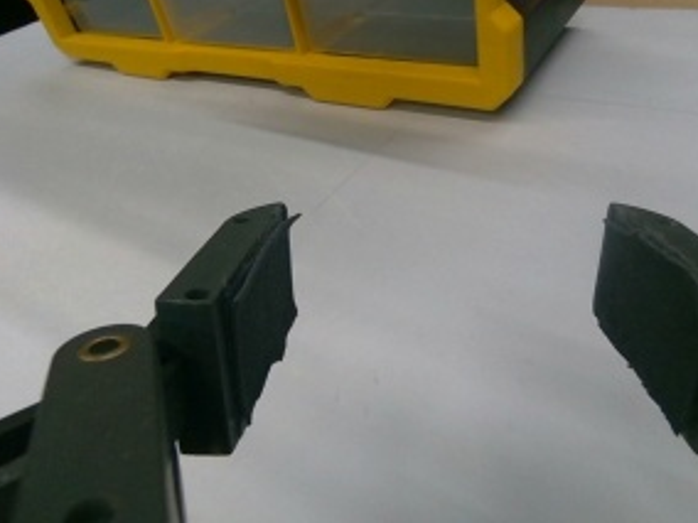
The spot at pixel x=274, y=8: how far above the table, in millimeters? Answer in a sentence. Measured up from the table, the spot at pixel x=274, y=8 is at 51 millimeters.
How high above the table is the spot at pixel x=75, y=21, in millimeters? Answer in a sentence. Measured up from the table, the spot at pixel x=75, y=21 is at 31 millimeters.
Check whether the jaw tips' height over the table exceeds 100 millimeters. no
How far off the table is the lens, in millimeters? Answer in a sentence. The camera is 143 millimeters above the table.
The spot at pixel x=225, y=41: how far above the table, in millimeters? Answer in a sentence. The spot at pixel x=225, y=41 is 28 millimeters above the table.
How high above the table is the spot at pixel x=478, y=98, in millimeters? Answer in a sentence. Relative to the table, the height of the spot at pixel x=478, y=98 is 16 millimeters.
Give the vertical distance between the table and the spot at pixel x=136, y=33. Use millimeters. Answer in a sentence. The spot at pixel x=136, y=33 is 27 millimeters above the table.
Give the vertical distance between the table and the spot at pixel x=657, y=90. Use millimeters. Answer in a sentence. The spot at pixel x=657, y=90 is 0 millimeters above the table.
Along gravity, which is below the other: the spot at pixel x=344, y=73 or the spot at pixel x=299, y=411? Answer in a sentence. Of the spot at pixel x=344, y=73 and the spot at pixel x=299, y=411, the spot at pixel x=299, y=411 is lower.
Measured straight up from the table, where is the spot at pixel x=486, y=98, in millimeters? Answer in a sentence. Relative to the table, the height of the spot at pixel x=486, y=98 is 17 millimeters.
